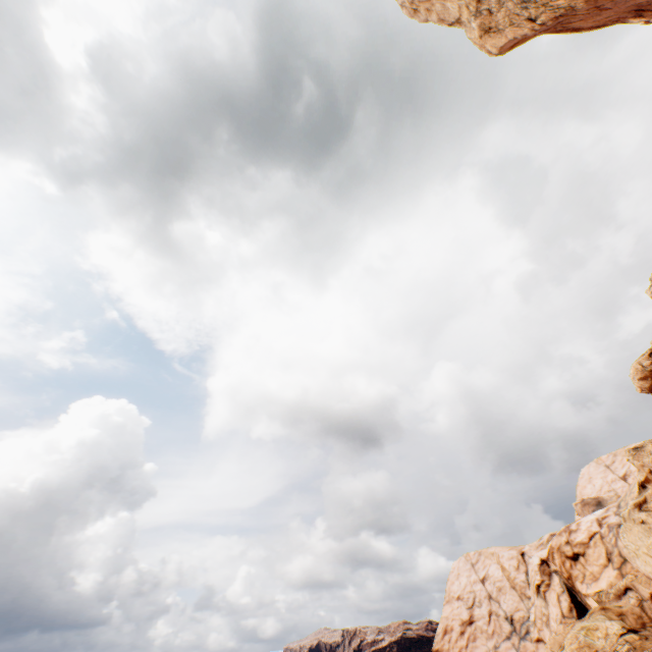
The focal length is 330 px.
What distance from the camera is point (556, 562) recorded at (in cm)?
5181

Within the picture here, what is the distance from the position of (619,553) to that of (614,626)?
1392 centimetres

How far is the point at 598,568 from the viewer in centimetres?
4650

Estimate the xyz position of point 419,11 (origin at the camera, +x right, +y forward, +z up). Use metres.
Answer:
(5.33, 18.62, 17.96)

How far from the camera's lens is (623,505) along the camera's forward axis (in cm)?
4862

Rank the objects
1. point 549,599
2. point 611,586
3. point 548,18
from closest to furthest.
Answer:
point 548,18, point 611,586, point 549,599

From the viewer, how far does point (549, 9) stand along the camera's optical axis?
12562 mm

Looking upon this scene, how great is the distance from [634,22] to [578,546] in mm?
63761

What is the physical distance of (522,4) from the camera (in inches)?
525

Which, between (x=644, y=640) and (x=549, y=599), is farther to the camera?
(x=549, y=599)

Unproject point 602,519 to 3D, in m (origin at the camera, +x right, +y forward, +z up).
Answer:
(42.02, 49.53, -29.33)

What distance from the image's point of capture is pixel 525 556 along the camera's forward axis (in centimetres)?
6931

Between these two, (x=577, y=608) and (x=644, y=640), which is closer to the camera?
(x=644, y=640)

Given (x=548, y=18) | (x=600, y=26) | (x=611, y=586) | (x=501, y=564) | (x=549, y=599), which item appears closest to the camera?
(x=548, y=18)

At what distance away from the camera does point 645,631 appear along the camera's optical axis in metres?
33.6

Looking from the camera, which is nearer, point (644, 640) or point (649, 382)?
point (649, 382)

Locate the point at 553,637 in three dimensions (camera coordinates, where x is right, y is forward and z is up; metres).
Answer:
(28.24, 40.44, -38.61)

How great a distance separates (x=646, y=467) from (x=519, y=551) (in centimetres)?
5529

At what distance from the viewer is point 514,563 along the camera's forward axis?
7006 cm

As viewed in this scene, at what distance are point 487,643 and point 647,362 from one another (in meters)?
74.6

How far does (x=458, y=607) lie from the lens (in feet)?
247

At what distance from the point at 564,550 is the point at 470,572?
3776 centimetres

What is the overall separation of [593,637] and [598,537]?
1788 centimetres
